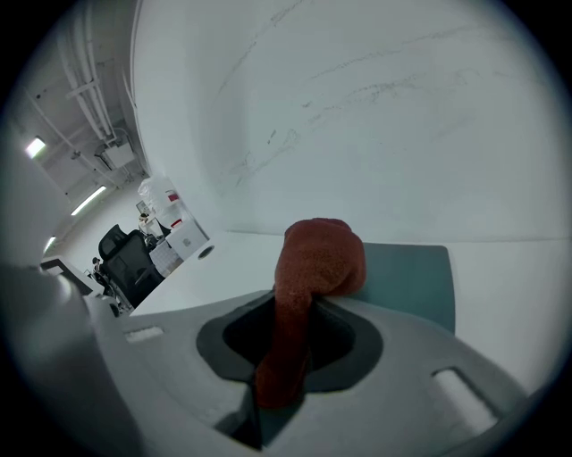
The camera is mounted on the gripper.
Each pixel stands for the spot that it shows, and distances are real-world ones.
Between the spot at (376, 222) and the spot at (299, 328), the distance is 15.1 centimetres.
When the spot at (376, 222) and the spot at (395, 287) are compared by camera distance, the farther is the spot at (376, 222).
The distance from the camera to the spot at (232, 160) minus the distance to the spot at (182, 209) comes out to -73.9 centimetres.
